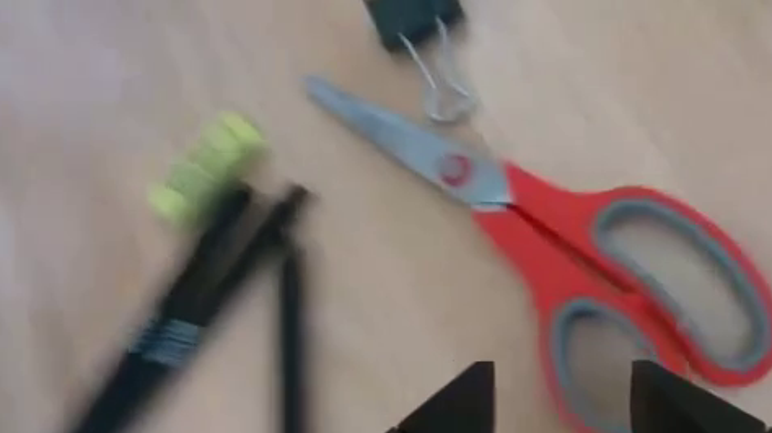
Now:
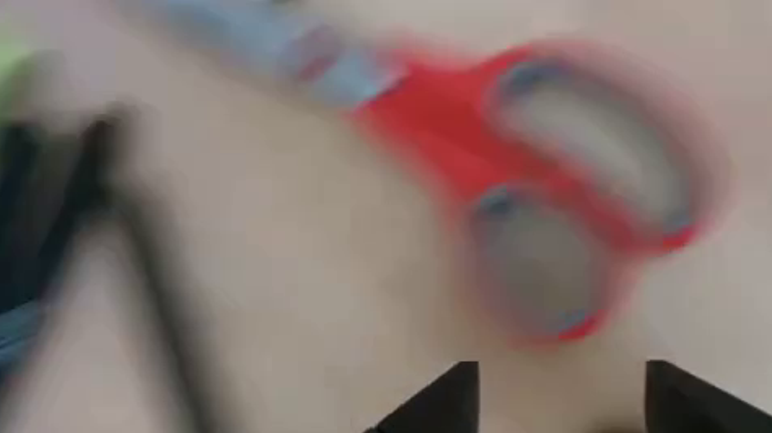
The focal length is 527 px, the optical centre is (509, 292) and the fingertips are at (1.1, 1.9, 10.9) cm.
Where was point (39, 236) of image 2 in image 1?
[221, 275]
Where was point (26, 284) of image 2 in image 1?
[203, 306]
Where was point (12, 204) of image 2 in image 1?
[213, 247]
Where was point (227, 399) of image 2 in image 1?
[320, 428]
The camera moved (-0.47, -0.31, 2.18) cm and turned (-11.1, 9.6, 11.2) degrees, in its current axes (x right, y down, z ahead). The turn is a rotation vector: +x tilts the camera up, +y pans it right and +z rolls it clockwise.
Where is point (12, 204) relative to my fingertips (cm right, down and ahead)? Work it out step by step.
Match in image 1: (213, 247)
Lens distortion: small
Corrected for the turn = (213, 247) rotated by (11.1, -9.6, -11.2) degrees = (59, 207)
Disparity in x = 59 - 12 = 47 px
Pixels from centre = 59 - 509 = -450 px
Depth = (focal length * move right - pixels from centre * move ahead) / disparity = (527 * (-0.47) - (-450) * 2.18) / 47 = (-247.69 - (-981)) / 47 = 733.31 / 47 = 15.6 cm
Right of the camera ~ -14.9 cm
Down from the camera ~ -2.6 cm
Offset = (right, down, depth) - fingertips = (-14.9, -2.6, 15.6) - (1.1, 1.9, 10.9) = (-16.0, -4.5, 4.7) cm
Would the fingertips close on that exact spot? no
